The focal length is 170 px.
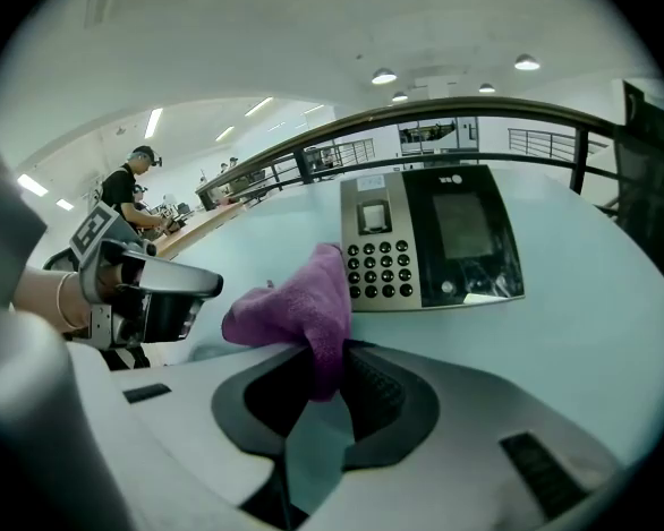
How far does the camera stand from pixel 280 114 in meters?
4.079

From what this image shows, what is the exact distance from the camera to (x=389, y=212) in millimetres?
143

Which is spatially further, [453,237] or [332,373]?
[453,237]

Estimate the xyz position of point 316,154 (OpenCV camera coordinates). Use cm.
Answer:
(-36.2, -268.4, 364.3)

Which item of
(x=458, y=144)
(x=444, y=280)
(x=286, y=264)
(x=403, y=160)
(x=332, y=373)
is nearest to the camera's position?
(x=332, y=373)

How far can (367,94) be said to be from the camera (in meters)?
3.904

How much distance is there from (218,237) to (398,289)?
23.69 inches

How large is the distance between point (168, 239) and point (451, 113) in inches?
70.66

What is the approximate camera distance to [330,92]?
2962 mm

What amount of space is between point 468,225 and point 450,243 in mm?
25

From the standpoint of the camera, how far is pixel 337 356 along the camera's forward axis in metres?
0.100

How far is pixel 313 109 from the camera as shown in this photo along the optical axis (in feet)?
13.150

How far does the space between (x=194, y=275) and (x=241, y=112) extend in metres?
6.474

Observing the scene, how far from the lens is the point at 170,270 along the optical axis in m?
0.115

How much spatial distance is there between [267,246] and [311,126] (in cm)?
592.8

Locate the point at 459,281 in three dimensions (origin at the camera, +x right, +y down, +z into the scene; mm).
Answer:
(103, 14, 121)

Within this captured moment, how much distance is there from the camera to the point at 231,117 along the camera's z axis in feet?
11.985

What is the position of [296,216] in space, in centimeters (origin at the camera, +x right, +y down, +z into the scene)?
(-9.8, -13.3, 45.1)

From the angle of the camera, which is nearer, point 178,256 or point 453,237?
point 453,237

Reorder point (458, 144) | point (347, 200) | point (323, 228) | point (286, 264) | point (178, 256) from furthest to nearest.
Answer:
point (458, 144), point (178, 256), point (323, 228), point (286, 264), point (347, 200)

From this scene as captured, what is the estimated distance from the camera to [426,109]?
454mm

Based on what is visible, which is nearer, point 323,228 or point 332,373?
point 332,373

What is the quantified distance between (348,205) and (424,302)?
0.109m
